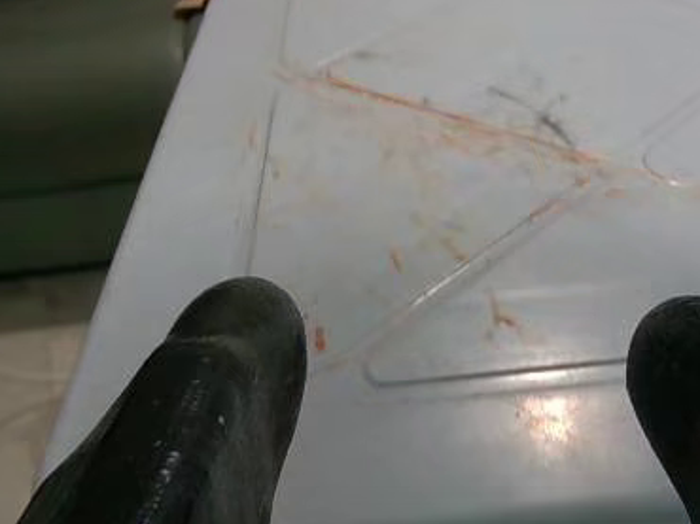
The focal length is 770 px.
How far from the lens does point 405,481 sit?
14.2 cm

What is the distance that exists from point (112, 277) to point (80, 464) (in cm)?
13.4

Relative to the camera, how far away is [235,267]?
0.636ft

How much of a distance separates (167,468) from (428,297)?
11.9cm

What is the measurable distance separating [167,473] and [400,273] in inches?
4.95

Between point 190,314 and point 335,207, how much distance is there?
11.6cm

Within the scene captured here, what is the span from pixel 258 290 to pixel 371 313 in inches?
2.96

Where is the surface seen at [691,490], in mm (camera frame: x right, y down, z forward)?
(41, 27, 87)

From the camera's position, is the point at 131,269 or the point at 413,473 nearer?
the point at 413,473

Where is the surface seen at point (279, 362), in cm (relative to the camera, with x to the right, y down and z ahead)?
(-0.9, 1.2, 9.5)

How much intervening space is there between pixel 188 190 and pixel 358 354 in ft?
0.275

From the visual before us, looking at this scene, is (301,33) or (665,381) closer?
(665,381)

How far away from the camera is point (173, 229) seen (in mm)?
209

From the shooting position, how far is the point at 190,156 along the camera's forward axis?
0.236m

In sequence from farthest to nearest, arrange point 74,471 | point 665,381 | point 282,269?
point 282,269 → point 665,381 → point 74,471

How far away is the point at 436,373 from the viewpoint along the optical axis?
0.525ft

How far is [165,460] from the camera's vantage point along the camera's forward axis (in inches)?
2.54

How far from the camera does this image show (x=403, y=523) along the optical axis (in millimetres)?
137

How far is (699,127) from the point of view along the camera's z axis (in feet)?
0.708

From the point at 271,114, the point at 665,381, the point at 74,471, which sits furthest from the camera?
the point at 271,114

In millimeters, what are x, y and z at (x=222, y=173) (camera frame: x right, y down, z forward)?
(-37, -26, 227)

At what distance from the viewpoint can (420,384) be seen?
159mm

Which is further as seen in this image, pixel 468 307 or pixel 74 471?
pixel 468 307
